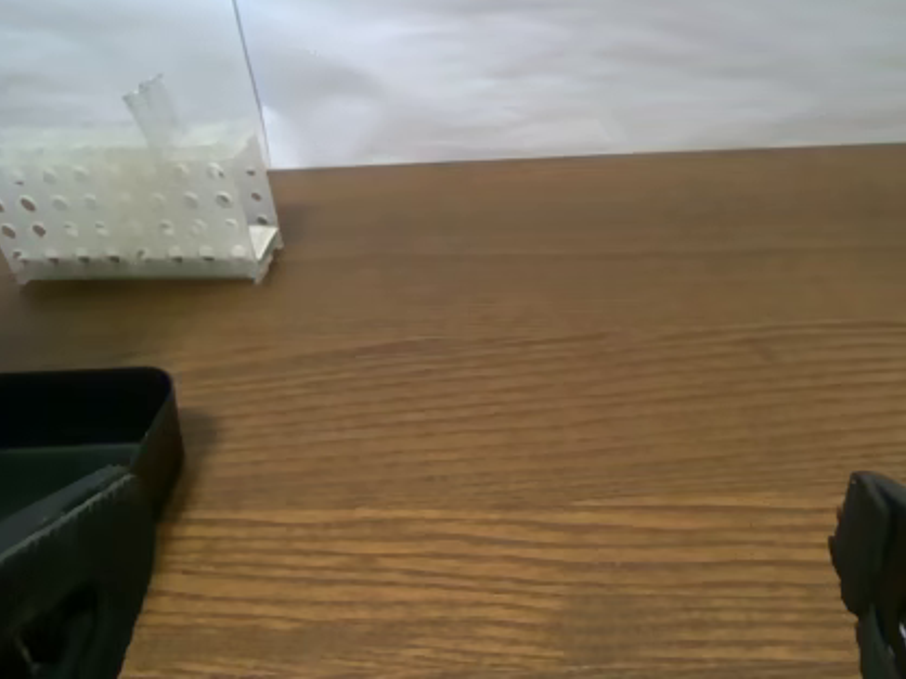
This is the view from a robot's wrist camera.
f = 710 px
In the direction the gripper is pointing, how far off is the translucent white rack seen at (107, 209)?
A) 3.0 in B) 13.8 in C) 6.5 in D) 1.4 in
B

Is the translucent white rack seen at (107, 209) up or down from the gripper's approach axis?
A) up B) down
B

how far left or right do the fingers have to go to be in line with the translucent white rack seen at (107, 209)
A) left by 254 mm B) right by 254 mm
A

